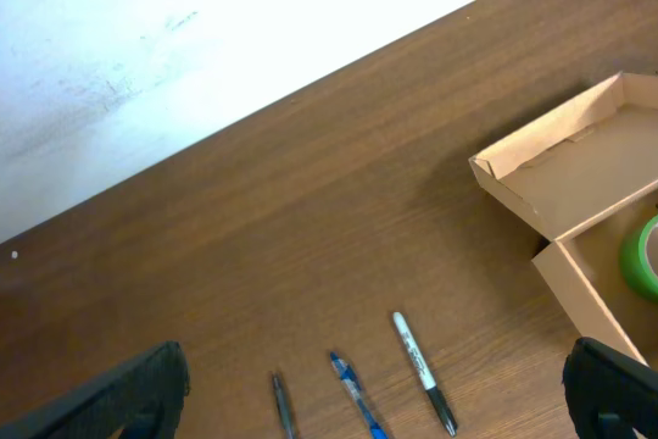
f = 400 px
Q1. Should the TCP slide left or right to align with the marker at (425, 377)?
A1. right

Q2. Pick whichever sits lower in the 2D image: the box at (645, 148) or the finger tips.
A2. the finger tips

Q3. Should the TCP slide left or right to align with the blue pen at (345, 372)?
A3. left

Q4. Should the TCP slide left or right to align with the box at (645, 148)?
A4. right

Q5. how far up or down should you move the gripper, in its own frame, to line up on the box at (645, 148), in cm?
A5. down by 3.1

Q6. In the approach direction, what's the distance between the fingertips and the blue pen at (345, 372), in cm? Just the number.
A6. 24.7

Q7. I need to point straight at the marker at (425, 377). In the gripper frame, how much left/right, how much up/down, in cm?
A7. right by 4.9; down by 26.4

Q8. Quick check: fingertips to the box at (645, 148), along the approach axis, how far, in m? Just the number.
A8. 0.297

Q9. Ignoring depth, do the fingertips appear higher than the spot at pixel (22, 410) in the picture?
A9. yes

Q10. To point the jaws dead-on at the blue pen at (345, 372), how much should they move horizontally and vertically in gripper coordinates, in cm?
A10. left by 3.8; down by 27.1

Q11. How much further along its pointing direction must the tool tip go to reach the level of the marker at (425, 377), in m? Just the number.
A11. 0.234

